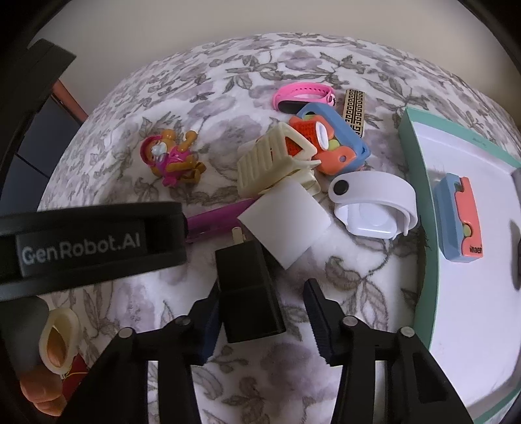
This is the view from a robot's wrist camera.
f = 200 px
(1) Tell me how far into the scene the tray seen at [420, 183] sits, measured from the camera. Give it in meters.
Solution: ~0.110 meters.
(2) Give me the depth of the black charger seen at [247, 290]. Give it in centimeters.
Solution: ~9.9 centimeters.
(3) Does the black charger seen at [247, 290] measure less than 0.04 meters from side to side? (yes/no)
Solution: Yes.
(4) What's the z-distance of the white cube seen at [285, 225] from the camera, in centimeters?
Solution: ~11.5 centimeters.
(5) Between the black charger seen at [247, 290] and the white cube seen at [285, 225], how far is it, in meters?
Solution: ~0.042 meters.
